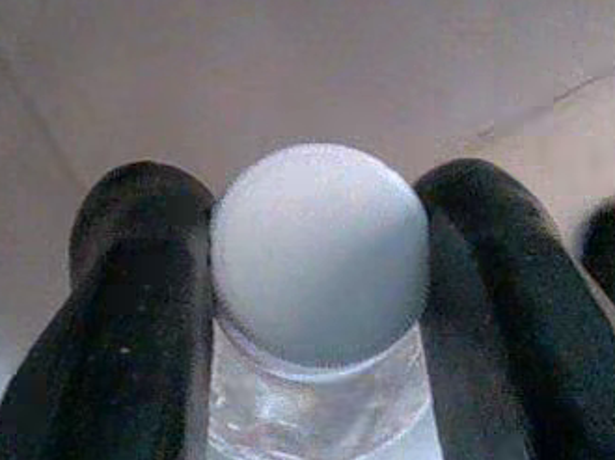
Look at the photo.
* **less depth (the spot at (558, 334) vs the clamped white-capped bottle at (319, 257)):** The spot at (558, 334).
* **Distance (the clamped white-capped bottle at (319, 257), the spot at (558, 334)):** 3.0 centimetres.
* **the spot at (450, 453) camera distance:** 9.0 centimetres.
* **sensor-to-spot at (276, 187) distance:** 9.2 centimetres.
* **depth at the spot at (440, 405):** 9.3 centimetres.
* **the spot at (492, 222) or the spot at (64, 174) farther away:** The spot at (64, 174).
* **the spot at (28, 36) observed depth:** 69.8 centimetres.
* **3D distance between the spot at (64, 174) and the spot at (28, 36):** 13.7 centimetres.
